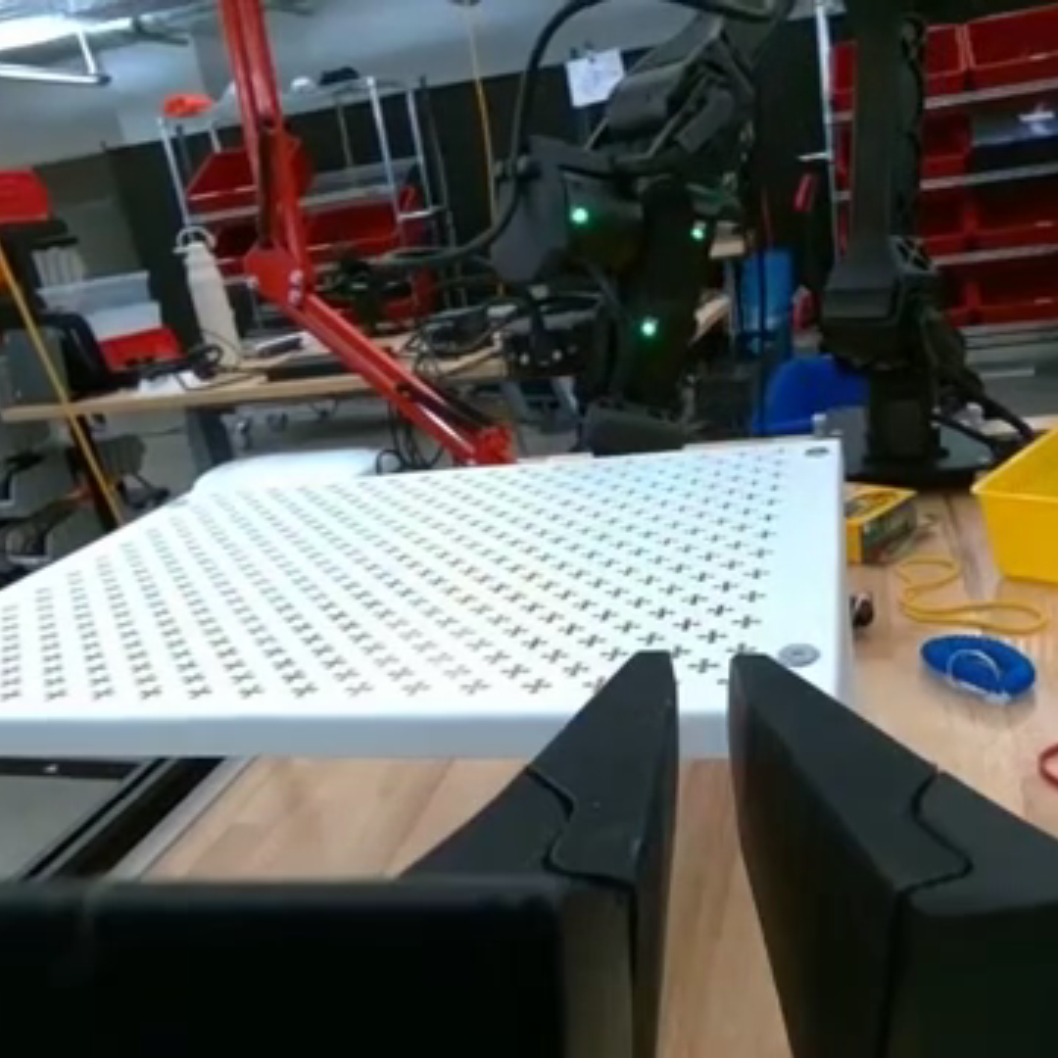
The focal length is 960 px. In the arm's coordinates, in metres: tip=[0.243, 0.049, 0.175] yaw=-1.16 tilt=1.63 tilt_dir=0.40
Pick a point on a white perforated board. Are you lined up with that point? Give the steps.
White perforated board: pixel (371, 615)
Going straight down, the gripper lands: below the picture
Error right in the picture ≈ -0.096 m
Error up in the picture ≈ 0.179 m
Picture right, in the arm's axes = (cos(yaw), sin(yaw)) = (cos(-1.16), sin(-1.16)) = (0.399, -0.917)
Picture up, in the arm's axes = (-sin(yaw), cos(yaw)) = (0.917, 0.399)
Move = error right × picture right + error up × picture up = -0.096 × (0.399, -0.917) + 0.179 × (0.917, 0.399) = (0.126, 0.159) m
New position = tip + move = (0.243, 0.049) + (0.126, 0.159) = (0.369, 0.208) m
Length of the move = √(0.126² + 0.159²) = 0.203 m
Lined up (within 0.02 m)? 0.203 ≥ 0.02, so no
